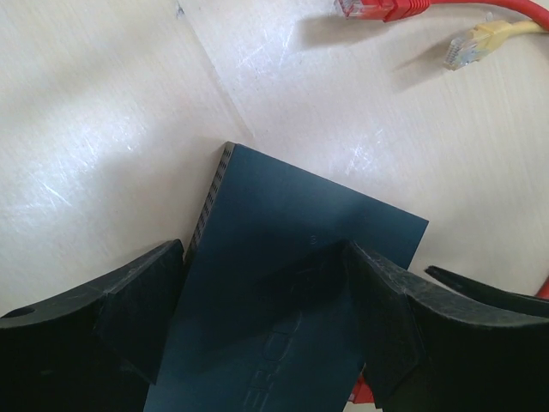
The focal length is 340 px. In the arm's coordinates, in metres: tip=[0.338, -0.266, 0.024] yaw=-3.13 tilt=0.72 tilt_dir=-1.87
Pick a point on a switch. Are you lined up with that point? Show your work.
Switch: pixel (300, 232)
Where the gripper would land if lowered straight down: (263, 247)
Offset right in the picture ≈ 0.014 m
Offset up in the picture ≈ 0.009 m
Picture right, in the arm's axes = (cos(yaw), sin(yaw)) = (cos(-3.13), sin(-3.13)) = (-1.000, -0.012)
Picture up, in the arm's axes = (-sin(yaw), cos(yaw)) = (0.012, -1.000)
Move = offset right · picture right + offset up · picture up = 0.014 · (-1.000, -0.012) + 0.009 · (0.012, -1.000) = (-0.014, -0.009) m
Target = tip + move = (0.338, -0.266) + (-0.014, -0.009) = (0.324, -0.275) m
Distance to move = √((-0.014)² + (-0.009)²) = 0.017 m
Lined up (within 0.02 m)? 0.017 < 0.02, so yes
